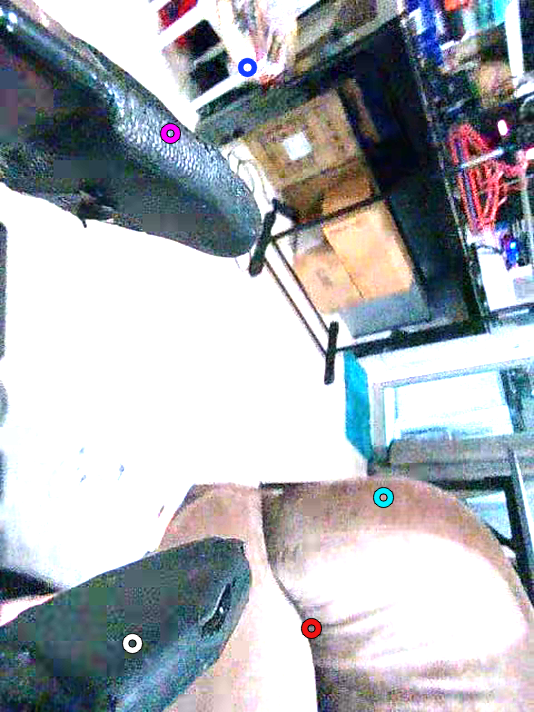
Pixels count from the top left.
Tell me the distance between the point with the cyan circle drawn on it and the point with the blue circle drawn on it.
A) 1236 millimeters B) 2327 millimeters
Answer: A
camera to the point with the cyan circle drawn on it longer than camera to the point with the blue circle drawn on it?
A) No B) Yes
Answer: A
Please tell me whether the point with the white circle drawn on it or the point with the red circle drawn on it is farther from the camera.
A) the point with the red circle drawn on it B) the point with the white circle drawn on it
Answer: A
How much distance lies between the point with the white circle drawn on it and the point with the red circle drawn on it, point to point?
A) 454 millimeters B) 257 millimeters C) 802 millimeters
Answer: C
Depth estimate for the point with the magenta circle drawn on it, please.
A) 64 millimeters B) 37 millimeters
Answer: A
